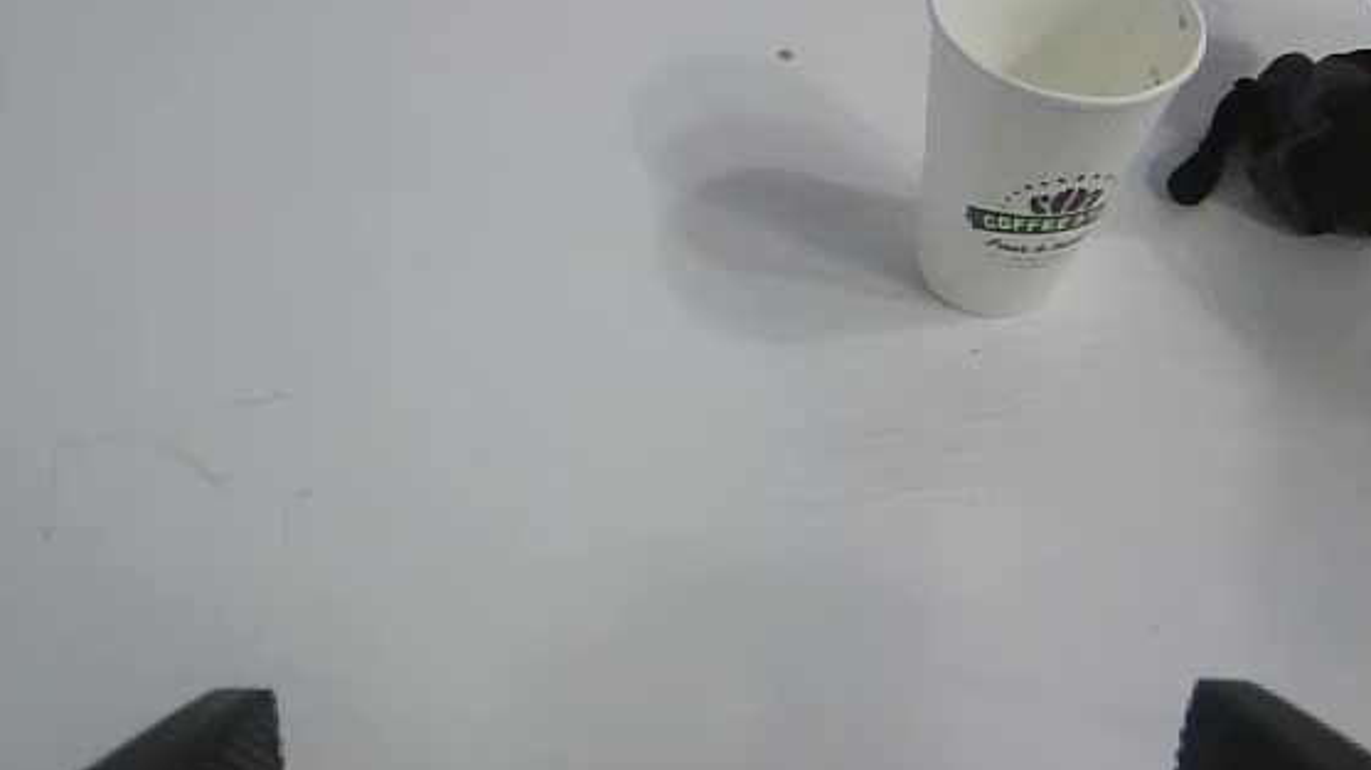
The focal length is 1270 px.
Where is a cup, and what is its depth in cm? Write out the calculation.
Pixel: (1067, 38)
Opposite edges: (929, 119), (1150, 130)
Size in pixels = sqrt((1150 - 929)**2 + (130 - 119)**2) = 221 px
Physical size ~ 7.1 cm
Distance = focal length * physical size / size in pixels = 1270 * 7.1 / 221 = 40.8 cm
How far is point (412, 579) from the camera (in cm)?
40.2
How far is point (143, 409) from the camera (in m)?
0.431
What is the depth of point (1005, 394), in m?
0.461
